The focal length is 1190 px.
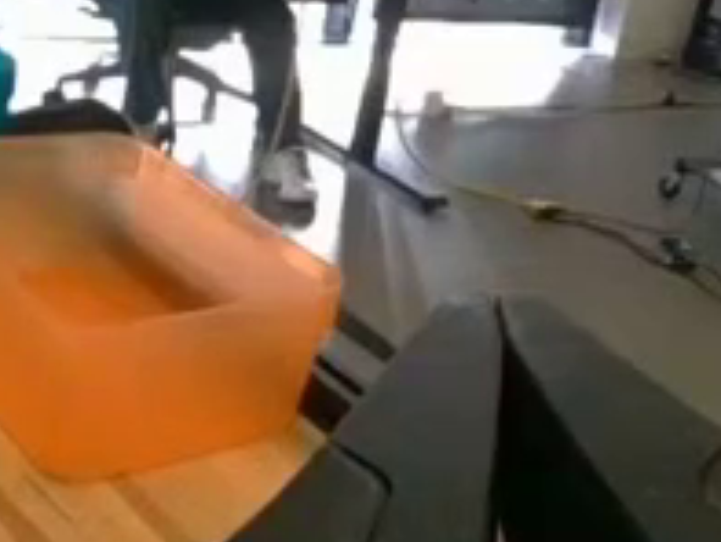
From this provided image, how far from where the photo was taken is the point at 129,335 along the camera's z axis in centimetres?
41.4

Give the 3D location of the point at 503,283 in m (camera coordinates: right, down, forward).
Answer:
(0.363, 0.025, 3.014)

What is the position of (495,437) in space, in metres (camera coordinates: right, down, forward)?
(0.009, 0.011, 0.081)

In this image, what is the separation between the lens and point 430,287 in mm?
2906

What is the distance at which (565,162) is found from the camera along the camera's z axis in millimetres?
4084

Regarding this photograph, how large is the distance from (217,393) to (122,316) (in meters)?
0.122

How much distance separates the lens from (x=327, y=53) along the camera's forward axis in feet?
13.988

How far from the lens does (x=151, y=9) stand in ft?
10.669

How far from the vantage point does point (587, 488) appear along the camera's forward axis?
2.94 inches

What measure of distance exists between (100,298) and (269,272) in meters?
0.100

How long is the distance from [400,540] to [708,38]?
5985 mm

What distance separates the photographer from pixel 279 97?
340.6cm

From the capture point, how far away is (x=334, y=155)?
371.4 cm

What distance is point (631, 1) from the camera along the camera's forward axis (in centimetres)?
533.7

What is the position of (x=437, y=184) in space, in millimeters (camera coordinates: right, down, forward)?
(237, -269, 3605)
